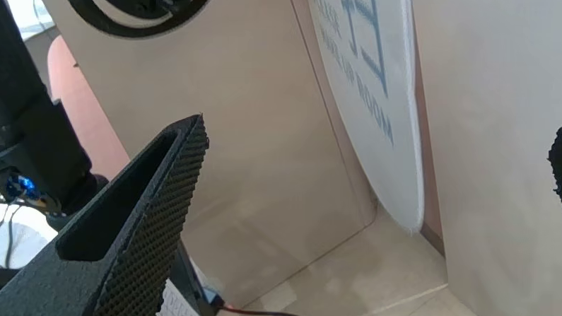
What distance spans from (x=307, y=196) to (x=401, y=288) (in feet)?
0.97

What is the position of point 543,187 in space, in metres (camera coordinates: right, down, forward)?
(0.298, 0.034, 0.482)

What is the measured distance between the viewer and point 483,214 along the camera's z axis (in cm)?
65.2

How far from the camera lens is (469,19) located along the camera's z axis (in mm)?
434

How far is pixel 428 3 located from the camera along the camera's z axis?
0.48 meters

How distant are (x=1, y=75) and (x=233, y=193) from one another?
1.789 feet

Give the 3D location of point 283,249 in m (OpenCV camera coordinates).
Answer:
(0.008, 0.215, 1.073)

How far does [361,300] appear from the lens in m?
1.00

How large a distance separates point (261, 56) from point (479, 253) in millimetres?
508

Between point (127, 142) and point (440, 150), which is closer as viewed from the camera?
point (440, 150)

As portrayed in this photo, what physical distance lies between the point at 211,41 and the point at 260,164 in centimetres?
27.2

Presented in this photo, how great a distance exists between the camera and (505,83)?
1.450 feet

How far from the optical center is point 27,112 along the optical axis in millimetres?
465

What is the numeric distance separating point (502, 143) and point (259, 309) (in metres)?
0.76

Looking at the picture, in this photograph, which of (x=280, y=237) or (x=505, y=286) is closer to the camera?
(x=505, y=286)

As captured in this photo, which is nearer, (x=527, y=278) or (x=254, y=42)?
(x=527, y=278)

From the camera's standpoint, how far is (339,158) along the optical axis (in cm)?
100.5

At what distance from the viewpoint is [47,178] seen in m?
0.50

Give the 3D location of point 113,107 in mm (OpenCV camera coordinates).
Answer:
(-260, -80, 752)

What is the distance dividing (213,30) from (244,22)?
0.05 metres

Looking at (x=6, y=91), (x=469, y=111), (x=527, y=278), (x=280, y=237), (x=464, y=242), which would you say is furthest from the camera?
(x=280, y=237)

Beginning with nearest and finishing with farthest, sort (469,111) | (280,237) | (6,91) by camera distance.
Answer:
(6,91), (469,111), (280,237)

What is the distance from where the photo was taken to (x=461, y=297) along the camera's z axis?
35.76 inches
